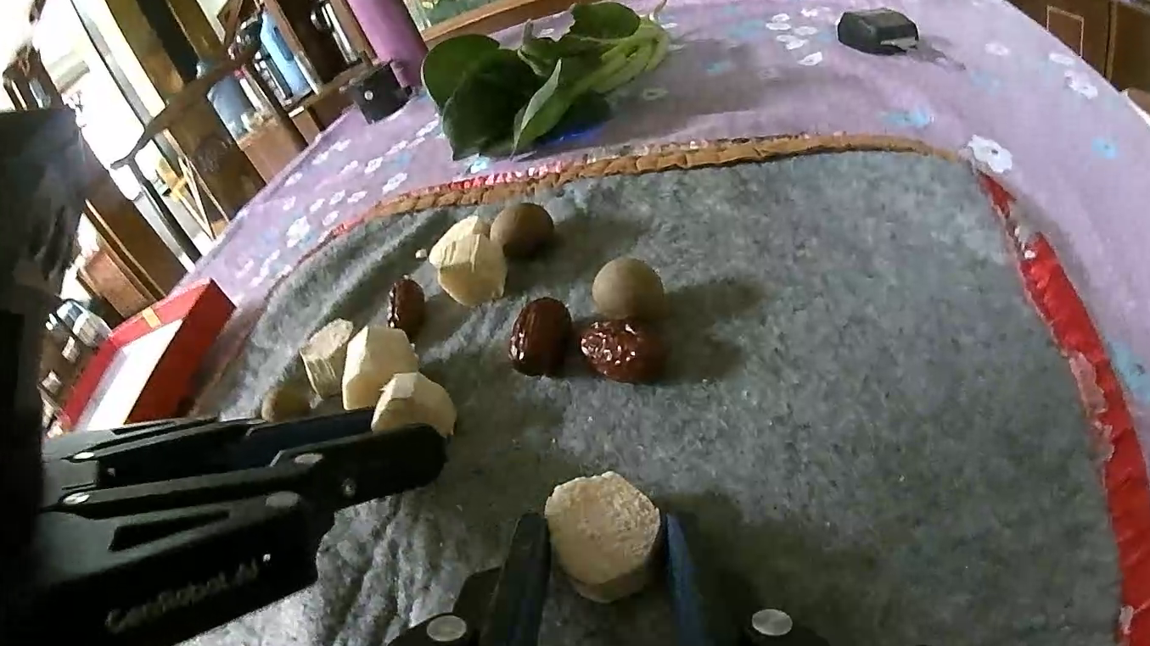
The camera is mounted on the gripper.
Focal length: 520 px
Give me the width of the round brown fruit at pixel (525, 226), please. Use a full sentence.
The physical width of the round brown fruit at pixel (525, 226) comes out to 2.3 cm.
